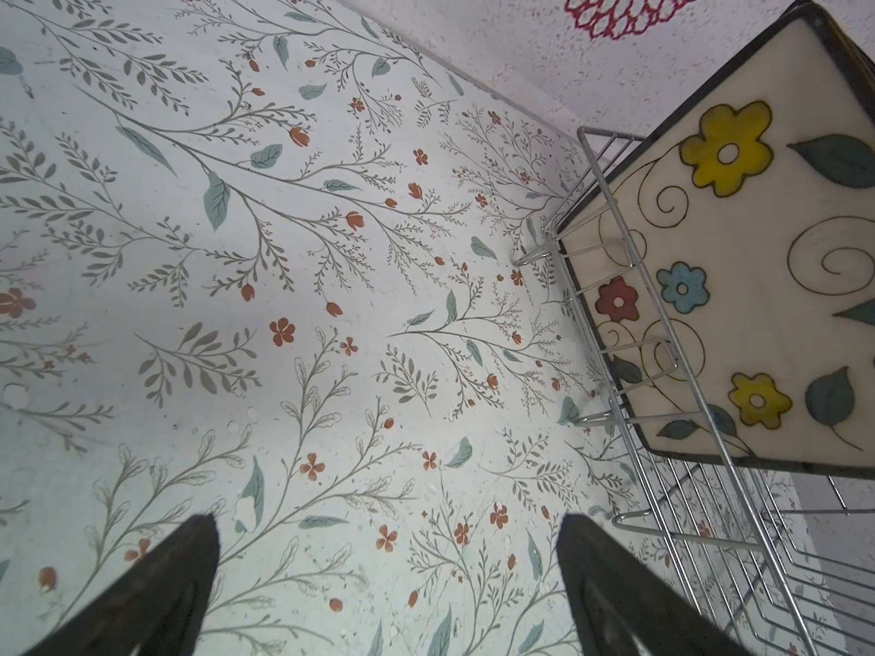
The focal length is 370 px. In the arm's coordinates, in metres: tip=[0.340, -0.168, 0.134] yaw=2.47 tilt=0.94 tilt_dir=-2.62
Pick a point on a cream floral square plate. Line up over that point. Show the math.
Cream floral square plate: at (782, 201)
Where the gripper would land: (276, 509)
Gap right in the image ≈ 0.214 m
Gap up in the image ≈ 0.142 m
Image right, in the arm's axes = (cos(yaw), sin(yaw)) = (cos(2.47), sin(2.47)) = (-0.783, 0.622)
Image up, in the arm's axes = (-sin(yaw), cos(yaw)) = (-0.622, -0.783)
Move = gap right · image right + gap up · image up = 0.214 · (-0.783, 0.622) + 0.142 · (-0.622, -0.783) = (-0.256, 0.022) m
New position = tip + move = (0.340, -0.168) + (-0.256, 0.022) = (0.084, -0.146) m
Length of the move = √((-0.256)² + 0.022²) = 0.257 m
Lined up before moving (within 0.02 m)? 0.257 ≥ 0.02, so no
